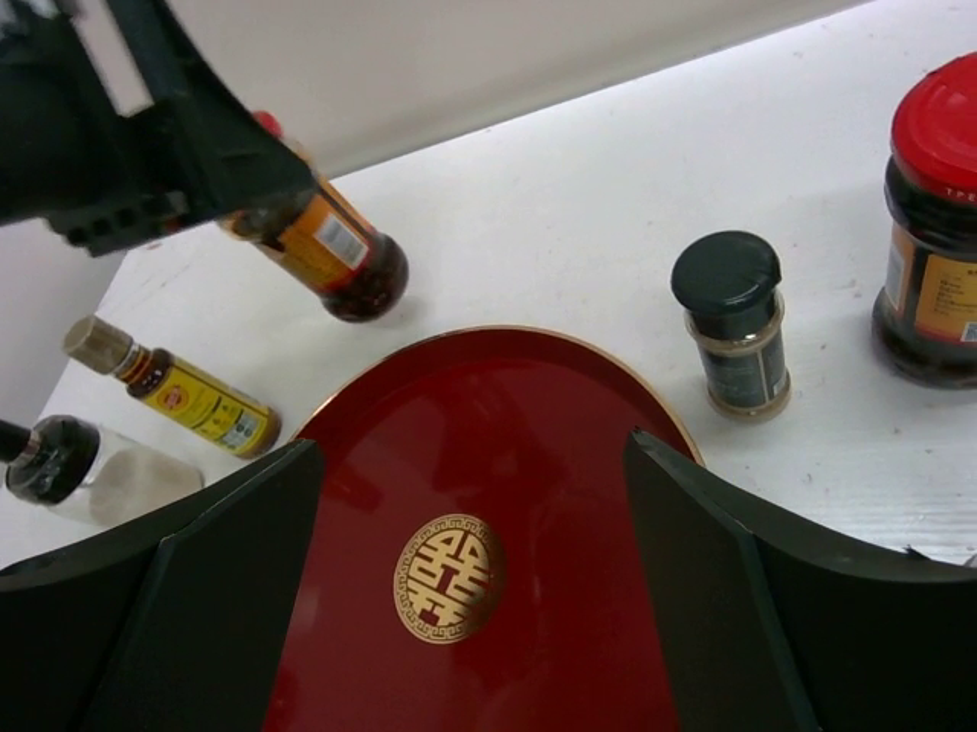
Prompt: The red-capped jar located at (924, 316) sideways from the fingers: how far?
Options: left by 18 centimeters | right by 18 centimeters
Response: right by 18 centimeters

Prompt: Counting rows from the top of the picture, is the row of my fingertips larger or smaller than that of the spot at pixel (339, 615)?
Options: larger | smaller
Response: smaller

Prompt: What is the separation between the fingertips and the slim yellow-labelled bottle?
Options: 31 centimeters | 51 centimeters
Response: 31 centimeters

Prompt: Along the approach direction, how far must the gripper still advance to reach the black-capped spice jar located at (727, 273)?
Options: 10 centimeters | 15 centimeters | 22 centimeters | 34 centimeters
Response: 10 centimeters

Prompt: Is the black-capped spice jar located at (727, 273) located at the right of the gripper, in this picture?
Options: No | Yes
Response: Yes

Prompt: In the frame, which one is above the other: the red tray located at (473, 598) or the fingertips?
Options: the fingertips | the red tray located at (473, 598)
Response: the fingertips

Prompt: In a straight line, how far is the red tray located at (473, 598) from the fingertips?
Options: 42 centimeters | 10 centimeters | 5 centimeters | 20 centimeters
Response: 20 centimeters

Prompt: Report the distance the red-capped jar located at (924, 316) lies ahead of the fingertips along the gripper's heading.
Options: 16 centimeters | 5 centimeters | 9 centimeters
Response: 9 centimeters

